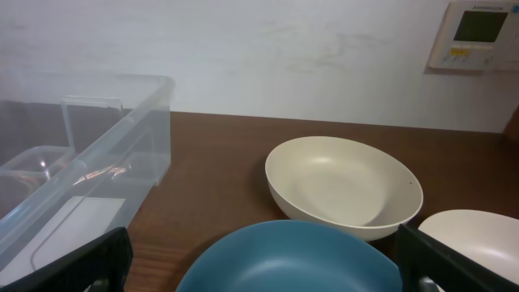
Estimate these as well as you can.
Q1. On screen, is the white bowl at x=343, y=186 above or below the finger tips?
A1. Above

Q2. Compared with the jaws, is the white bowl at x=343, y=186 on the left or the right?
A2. Right

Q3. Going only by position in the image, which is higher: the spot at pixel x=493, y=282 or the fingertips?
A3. The fingertips

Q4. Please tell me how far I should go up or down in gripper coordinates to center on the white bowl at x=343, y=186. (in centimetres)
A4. Down: 15.4 centimetres

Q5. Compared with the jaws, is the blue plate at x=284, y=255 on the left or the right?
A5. Right

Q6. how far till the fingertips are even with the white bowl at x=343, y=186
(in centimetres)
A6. ~26.8 centimetres

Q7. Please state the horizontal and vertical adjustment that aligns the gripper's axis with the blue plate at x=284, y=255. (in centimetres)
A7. Right: 2.7 centimetres and down: 14.3 centimetres

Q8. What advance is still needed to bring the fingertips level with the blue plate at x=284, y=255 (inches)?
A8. ~4.9 inches

